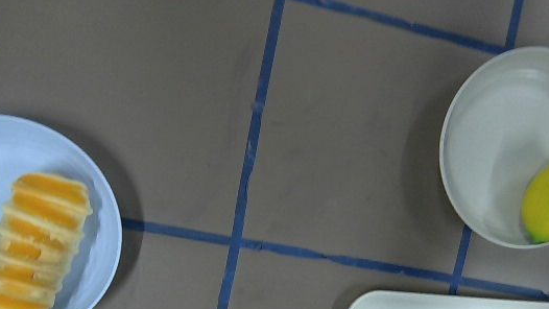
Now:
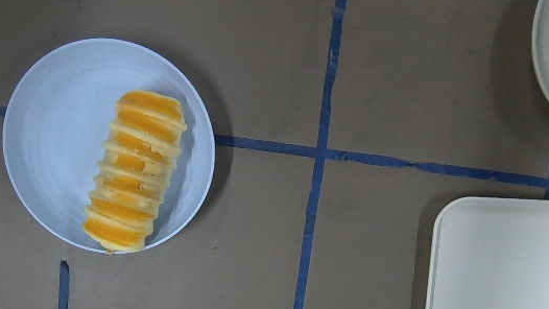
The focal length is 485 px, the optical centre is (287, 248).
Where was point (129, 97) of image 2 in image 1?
[28, 180]
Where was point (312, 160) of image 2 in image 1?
[226, 248]
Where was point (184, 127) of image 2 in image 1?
[88, 212]
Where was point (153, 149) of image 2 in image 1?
[52, 236]
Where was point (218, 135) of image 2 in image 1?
[127, 219]
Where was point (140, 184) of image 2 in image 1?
[34, 273]
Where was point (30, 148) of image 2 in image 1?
out of view
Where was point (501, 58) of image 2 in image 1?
[411, 161]
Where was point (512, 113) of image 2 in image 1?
[421, 212]
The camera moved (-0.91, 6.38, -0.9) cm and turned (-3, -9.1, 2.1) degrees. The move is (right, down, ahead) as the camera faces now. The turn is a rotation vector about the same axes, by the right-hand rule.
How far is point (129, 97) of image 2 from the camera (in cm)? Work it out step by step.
Match in image 1: (28, 180)
Lens distortion: small
Corrected for the turn = (28, 180) rotated by (3, 9.1, -2.1) degrees = (116, 167)
Parallax in y = 167 - 97 = 70 px
Pixels from centre = 167 - 248 = -81 px
Depth = (focal length * move down - pixels from centre * move ahead) / parallax = (485 * 6.38 - (-81) * (-0.9)) / 70 = (3094.3 - 72.9) / 70 = 3021.4 / 70 = 43.2 cm
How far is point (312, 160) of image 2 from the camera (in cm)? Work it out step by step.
Match in image 1: (226, 248)
Lens distortion: small
Corrected for the turn = (226, 248) rotated by (3, 9.1, -2.1) degrees = (303, 223)
Parallax in y = 223 - 160 = 63 px
Pixels from centre = 223 - 248 = -25 px
Depth = (focal length * move down - pixels from centre * move ahead) / parallax = (485 * 6.38 - (-25) * (-0.9)) / 63 = (3094.3 - 22.5) / 63 = 3071.8 / 63 = 48.8 cm
